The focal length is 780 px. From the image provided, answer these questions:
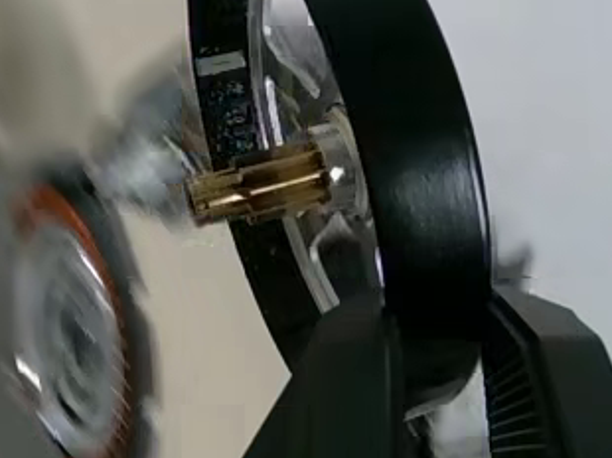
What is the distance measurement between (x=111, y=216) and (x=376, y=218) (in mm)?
164

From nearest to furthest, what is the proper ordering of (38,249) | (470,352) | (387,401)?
1. (387,401)
2. (470,352)
3. (38,249)

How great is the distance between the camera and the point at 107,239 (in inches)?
9.34

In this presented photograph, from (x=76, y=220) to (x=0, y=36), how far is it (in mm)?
69

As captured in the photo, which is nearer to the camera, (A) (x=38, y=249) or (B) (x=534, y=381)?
(B) (x=534, y=381)

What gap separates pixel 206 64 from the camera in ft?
0.583

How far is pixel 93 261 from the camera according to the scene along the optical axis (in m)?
0.228

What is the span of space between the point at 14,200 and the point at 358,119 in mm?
110

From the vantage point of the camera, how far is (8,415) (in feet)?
0.521

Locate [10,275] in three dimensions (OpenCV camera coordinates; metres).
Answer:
(-0.059, 0.010, 0.161)

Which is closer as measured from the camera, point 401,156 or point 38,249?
point 401,156

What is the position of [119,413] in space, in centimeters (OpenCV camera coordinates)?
(-5.4, 5.4, 22.8)

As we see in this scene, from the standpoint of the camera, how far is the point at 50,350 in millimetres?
185

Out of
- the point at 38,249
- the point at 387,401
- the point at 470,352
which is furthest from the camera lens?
the point at 38,249

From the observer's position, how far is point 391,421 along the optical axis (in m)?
0.070

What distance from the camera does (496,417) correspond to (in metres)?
0.083

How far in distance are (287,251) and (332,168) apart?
0.075 m

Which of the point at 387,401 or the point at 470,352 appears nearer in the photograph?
the point at 387,401

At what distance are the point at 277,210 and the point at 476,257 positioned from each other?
0.044m

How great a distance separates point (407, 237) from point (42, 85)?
0.215 metres

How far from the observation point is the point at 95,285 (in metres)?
0.226

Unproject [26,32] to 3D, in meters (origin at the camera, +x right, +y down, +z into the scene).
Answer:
(-0.092, -0.065, 0.266)

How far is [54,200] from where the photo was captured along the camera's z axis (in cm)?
20.9
